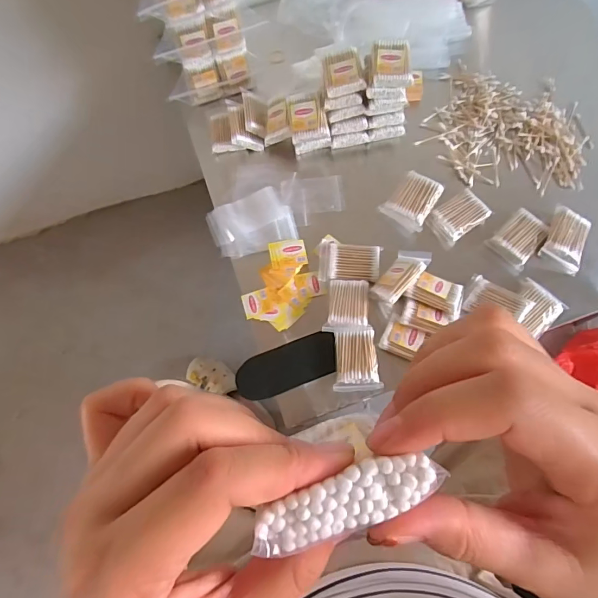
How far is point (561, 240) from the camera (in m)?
0.61
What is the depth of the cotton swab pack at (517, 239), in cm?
62.5
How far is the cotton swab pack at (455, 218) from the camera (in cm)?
64.4
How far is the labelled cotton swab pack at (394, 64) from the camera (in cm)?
62.0
